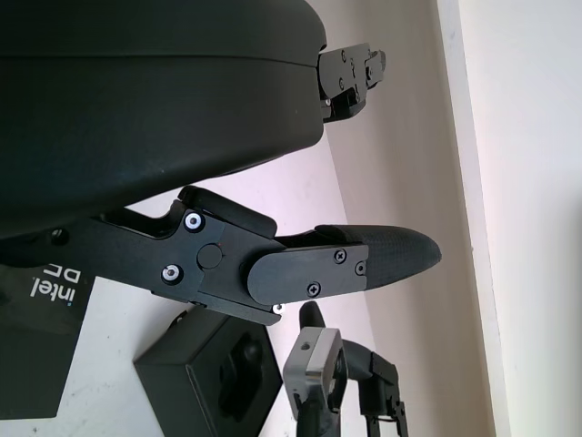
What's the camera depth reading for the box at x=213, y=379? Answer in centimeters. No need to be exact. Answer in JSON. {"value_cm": 16}
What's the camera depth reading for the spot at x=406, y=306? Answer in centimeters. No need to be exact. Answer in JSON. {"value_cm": 51}
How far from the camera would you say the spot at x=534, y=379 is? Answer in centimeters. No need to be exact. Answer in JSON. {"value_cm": 47}
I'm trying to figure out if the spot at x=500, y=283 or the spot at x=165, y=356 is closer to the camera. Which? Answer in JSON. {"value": "spot at x=165, y=356"}
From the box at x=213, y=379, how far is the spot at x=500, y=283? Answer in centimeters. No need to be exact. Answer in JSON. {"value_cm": 41}
